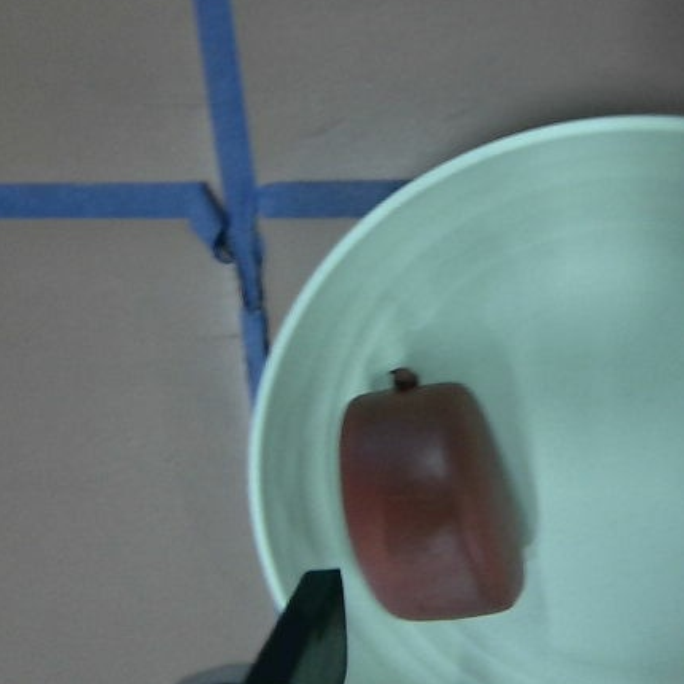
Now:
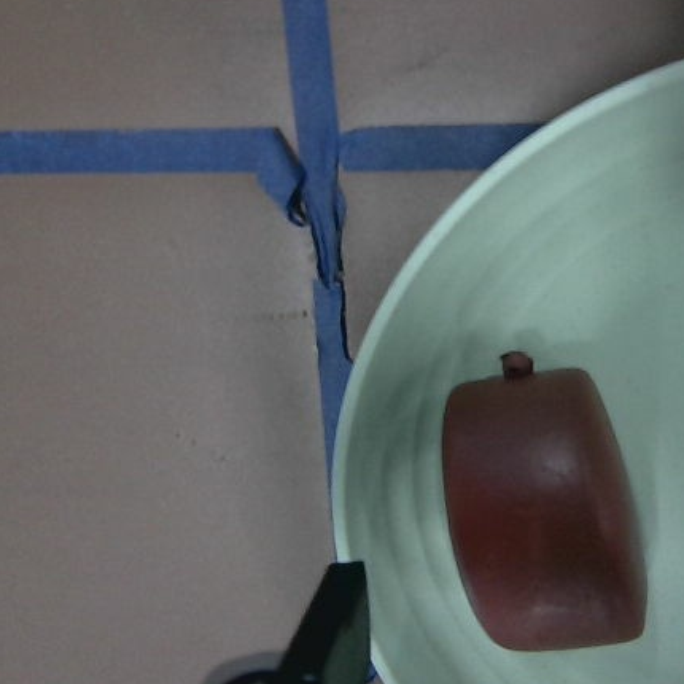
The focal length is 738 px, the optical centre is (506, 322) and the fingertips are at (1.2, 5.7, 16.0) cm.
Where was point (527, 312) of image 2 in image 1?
[418, 334]
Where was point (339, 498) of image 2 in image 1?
[258, 491]
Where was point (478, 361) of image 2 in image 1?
[378, 374]
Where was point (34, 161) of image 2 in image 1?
[6, 208]
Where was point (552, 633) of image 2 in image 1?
[432, 605]
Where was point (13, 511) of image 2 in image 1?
out of view
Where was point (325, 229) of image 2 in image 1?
[248, 266]
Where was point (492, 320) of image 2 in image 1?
[388, 341]
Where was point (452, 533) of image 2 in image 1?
[348, 520]
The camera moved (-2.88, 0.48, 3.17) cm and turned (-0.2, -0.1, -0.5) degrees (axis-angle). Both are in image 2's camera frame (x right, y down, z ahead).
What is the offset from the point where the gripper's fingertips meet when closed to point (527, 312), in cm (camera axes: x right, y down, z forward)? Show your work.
Same point in image 1: (418, 334)
Lens distortion: small
Without the rotation = (418, 334) rotated by (0.2, 0.1, 0.5) degrees = (419, 331)
Shift in x = 419 - 527 = -108 px
Pixels from centre = 419 - 506 = -87 px
Depth = (focal length · move right - pixels from centre · move ahead) / shift = (738 · (-2.88) - (-87) · 3.17) / (-108) = (-2125.44 - (-275.79)) / (-108) = -1849.65 / (-108) = 17.1 cm
Right of the camera = (x - centre x) · depth / focal length = (527 - 506) · 17.1 / 738 = 0.5 cm
Down from the camera = (y - centre y) · depth / focal length = (312 - 322) · 17.1 / 738 = -0.2 cm
Offset = (right, down, depth) - fingertips = (0.5, -0.2, 17.1) - (1.2, 5.7, 16.0) = (-0.7, -5.9, 1.1) cm
Between the fingers? no
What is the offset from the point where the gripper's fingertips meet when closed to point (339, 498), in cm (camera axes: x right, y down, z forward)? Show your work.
Same point in image 1: (258, 491)
Lens distortion: small
Without the rotation = (258, 491) rotated by (0.2, 0.1, 0.5) degrees = (258, 486)
Shift in x = 258 - 339 = -81 px
Pixels from centre = 258 - 506 = -248 px
Depth = (focal length · move right - pixels from centre · move ahead) / shift = (738 · (-2.88) - (-248) · 3.17) / (-81) = (-2125.44 - (-786.16)) / (-81) = -1339.28 / (-81) = 16.5 cm
Right of the camera = (x - centre x) · depth / focal length = (339 - 506) · 16.5 / 738 = -3.7 cm
Down from the camera = (y - centre y) · depth / focal length = (498 - 322) · 16.5 / 738 = 3.9 cm
Offset = (right, down, depth) - fingertips = (-3.7, 3.9, 16.5) - (1.2, 5.7, 16.0) = (-4.9, -1.8, 0.5) cm
Between the fingers? no
